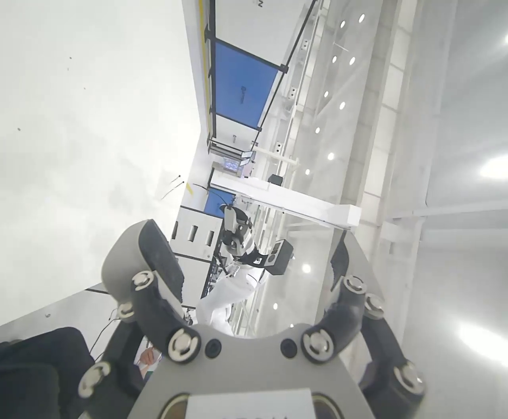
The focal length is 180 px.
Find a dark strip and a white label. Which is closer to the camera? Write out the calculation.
Dark strip: at (233, 120), depth: about 333.2 cm
White label: at (286, 403), depth: about 4.7 cm
Depths: 4.7 < 333.2
Closer: white label
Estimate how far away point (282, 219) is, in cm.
513.1
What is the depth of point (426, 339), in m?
2.112
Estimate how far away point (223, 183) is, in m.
3.530
